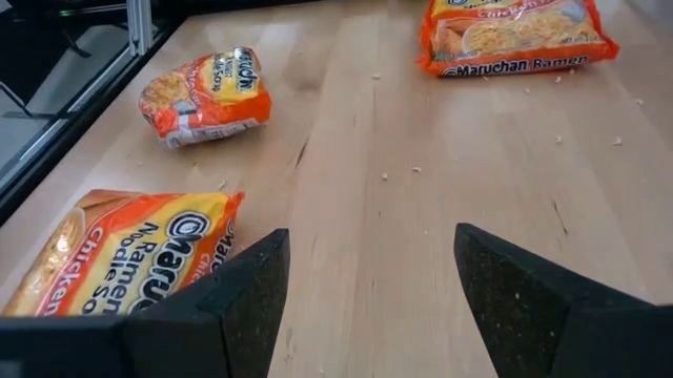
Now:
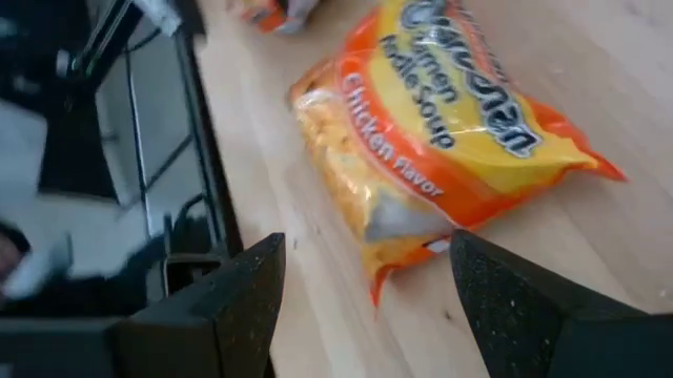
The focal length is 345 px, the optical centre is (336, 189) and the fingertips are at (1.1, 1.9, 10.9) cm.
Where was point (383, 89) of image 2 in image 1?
[93, 262]
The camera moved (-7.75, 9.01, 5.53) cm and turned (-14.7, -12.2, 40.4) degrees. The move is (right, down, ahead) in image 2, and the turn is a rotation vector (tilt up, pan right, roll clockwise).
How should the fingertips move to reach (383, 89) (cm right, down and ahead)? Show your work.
Same point in image 1: (93, 262)
Lens distortion: small
With the camera's turn undone = (93, 262) rotated by (14.7, 12.2, -40.4) degrees = (255, 272)
Disparity in y = 272 - 89 = 183 px
Pixels from centre = 272 - 189 = 83 px
Depth = (focal length × move down - pixels from centre × move ahead) / disparity = (345 × 9.01 - 83 × 5.53) / 183 = (3108.45 - 458.99) / 183 = 2649.46 / 183 = 14.5 cm
Right of the camera = (x - centre x) × depth / focal length = (383 - 336) × 14.5 / 345 = 2.0 cm
Down from the camera = (y - centre y) × depth / focal length = (89 - 189) × 14.5 / 345 = -4.2 cm
Offset = (right, down, depth) - fingertips = (2.0, -4.2, 14.5) - (1.1, 1.9, 10.9) = (0.9, -6.1, 3.6) cm
Is that point where the fingertips would close? no
